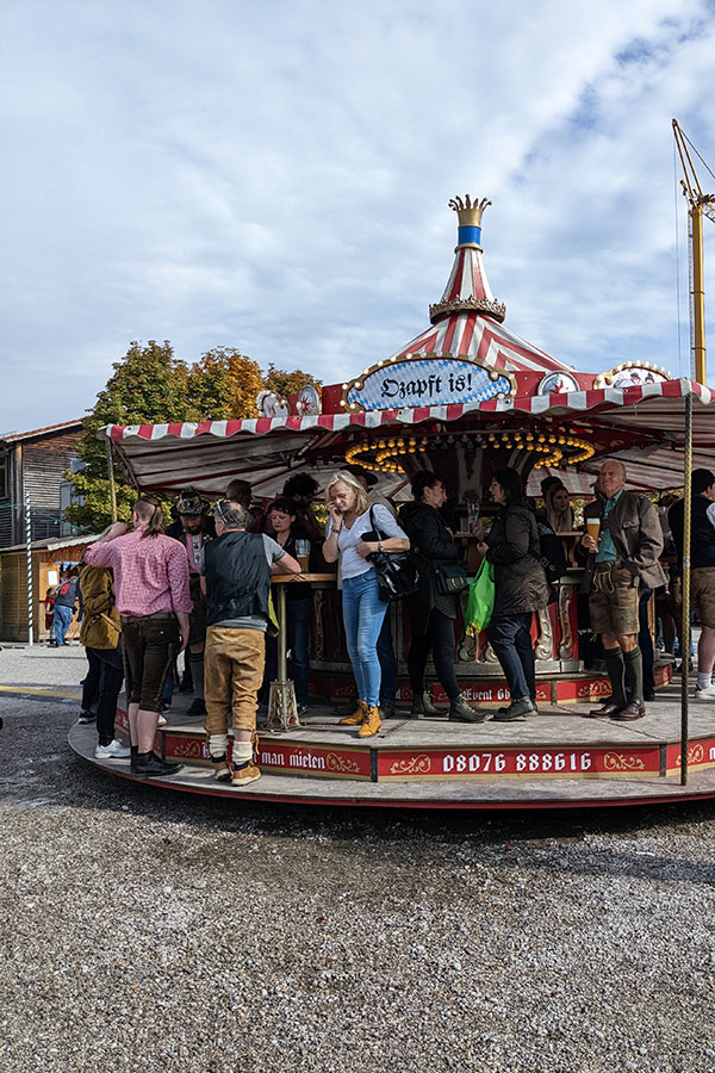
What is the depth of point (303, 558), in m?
6.188
